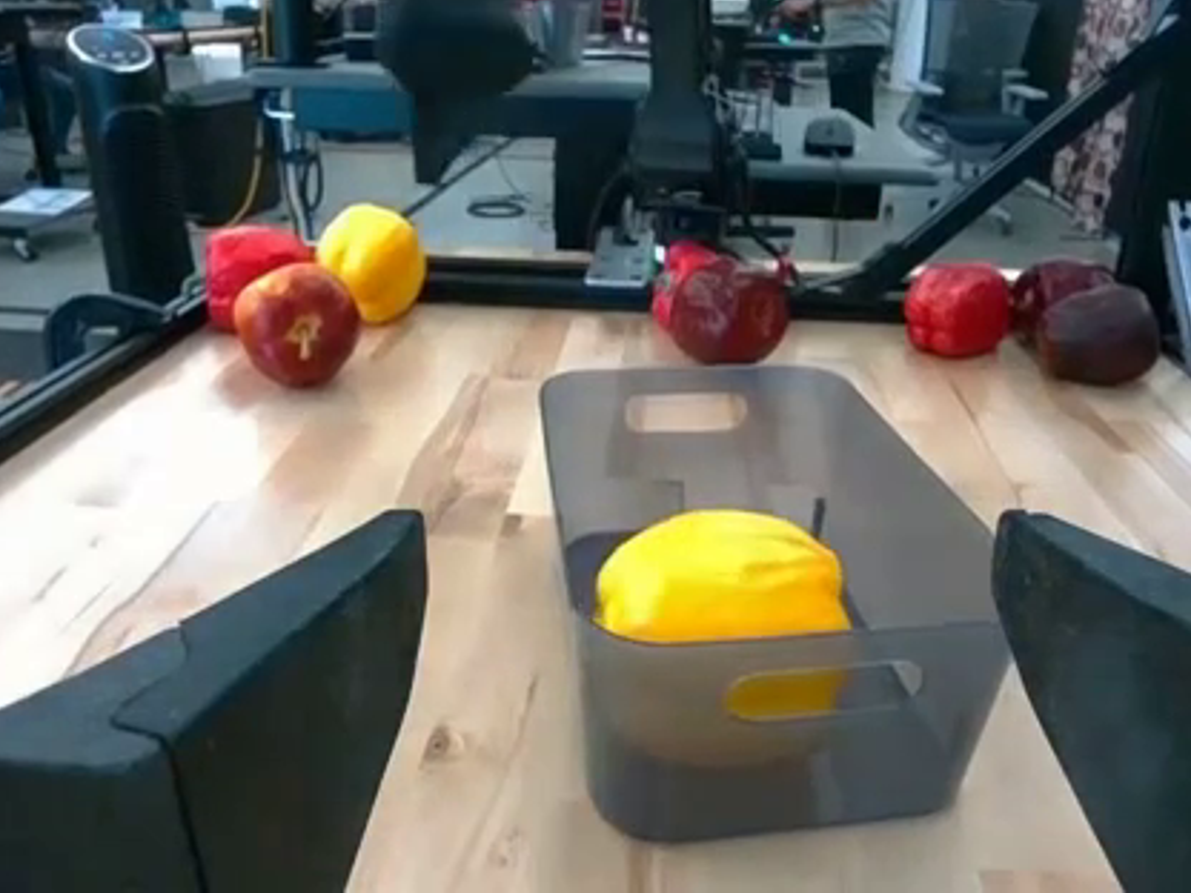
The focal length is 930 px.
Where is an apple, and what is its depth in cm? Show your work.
Pixel: (296, 310)
Endpoints: (272, 272), (326, 379)
Size in the image = √((326 − 272)² + (379 − 272)²) = 120 px
Real size ≈ 7.3 cm
Depth = focal length × real size / size in the image = 930 × 7.3 / 120 = 56.6 cm
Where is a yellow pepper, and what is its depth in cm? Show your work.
Pixel: (373, 253)
Endpoints: (341, 212), (412, 302)
Size in the image = √((412 − 341)² + (302 − 212)²) = 115 px
Real size ≈ 8.6 cm
Depth = focal length × real size / size in the image = 930 × 8.6 / 115 = 69.5 cm
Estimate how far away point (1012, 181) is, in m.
0.726
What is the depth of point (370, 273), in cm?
68.6
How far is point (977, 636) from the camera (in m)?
0.259
